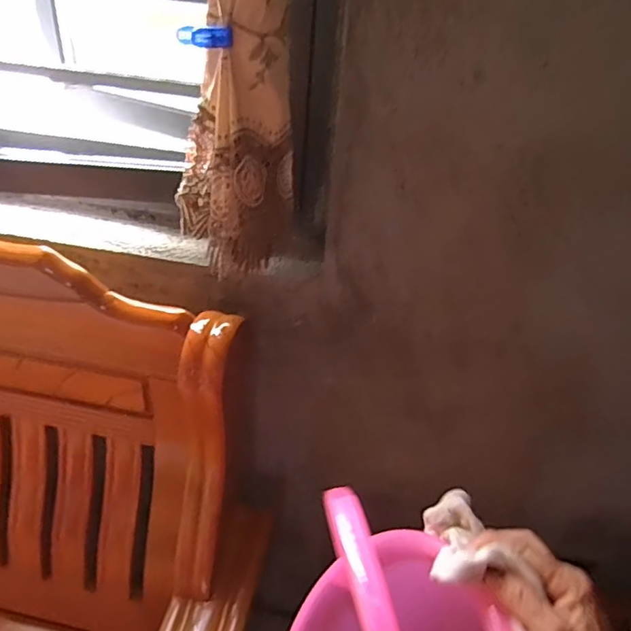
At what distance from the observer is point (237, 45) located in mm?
550

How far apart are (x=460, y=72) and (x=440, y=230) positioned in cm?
18.3

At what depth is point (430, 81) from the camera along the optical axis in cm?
60.1

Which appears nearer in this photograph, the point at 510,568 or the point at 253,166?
the point at 510,568

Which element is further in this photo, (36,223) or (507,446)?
(507,446)

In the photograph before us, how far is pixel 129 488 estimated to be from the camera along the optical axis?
2.841 feet

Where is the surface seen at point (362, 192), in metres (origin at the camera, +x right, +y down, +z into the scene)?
(0.059, -0.155, 0.686)

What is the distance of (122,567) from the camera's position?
893mm

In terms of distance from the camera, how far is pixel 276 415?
0.952 m

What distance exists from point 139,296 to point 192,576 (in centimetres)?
42.4

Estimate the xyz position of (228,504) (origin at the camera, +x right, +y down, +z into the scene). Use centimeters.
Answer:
(-14.8, 32.3, 92.7)

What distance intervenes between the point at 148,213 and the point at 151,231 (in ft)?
0.113

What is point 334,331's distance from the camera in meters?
0.813

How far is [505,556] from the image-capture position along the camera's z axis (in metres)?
0.380

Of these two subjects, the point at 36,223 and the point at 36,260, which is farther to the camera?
the point at 36,223

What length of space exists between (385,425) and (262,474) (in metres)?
0.270

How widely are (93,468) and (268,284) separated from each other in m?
0.421

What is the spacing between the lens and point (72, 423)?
2.822 feet

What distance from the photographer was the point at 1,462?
35.44 inches

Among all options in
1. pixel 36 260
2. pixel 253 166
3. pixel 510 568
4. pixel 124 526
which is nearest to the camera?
pixel 510 568

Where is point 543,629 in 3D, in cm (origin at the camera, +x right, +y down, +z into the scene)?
(14.8, 20.5, 35.4)

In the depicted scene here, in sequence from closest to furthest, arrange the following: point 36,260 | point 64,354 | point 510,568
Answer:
point 510,568 < point 36,260 < point 64,354

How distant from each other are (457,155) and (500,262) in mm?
151
